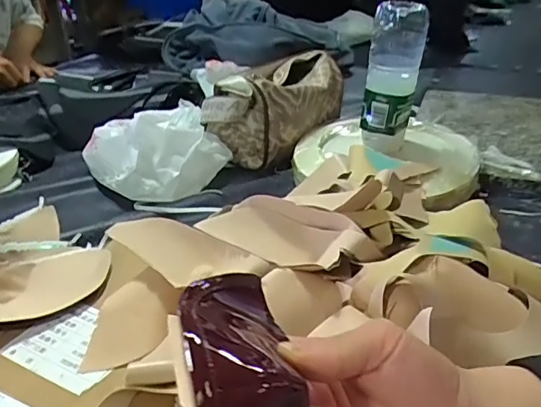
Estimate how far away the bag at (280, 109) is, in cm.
78.2
